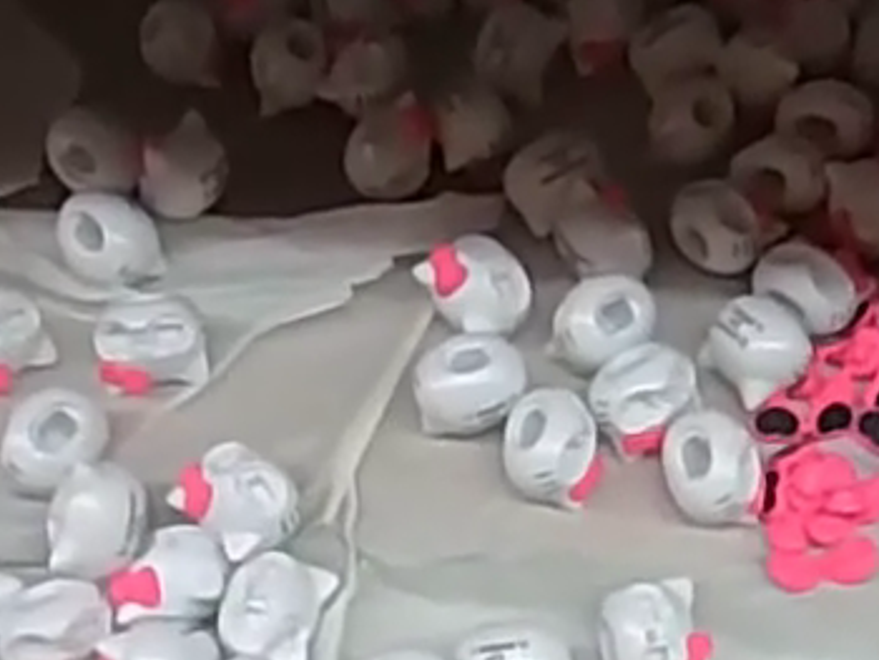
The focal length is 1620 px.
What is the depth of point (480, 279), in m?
0.383
